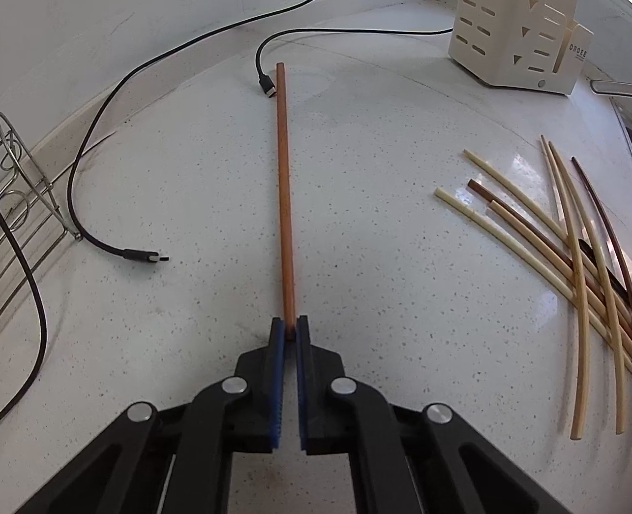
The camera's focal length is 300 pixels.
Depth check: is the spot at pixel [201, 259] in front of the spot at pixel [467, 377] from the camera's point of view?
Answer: No
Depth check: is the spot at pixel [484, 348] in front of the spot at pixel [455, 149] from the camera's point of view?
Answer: Yes
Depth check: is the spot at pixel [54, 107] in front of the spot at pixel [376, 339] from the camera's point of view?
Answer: No
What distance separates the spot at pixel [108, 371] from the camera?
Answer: Approx. 0.116 meters
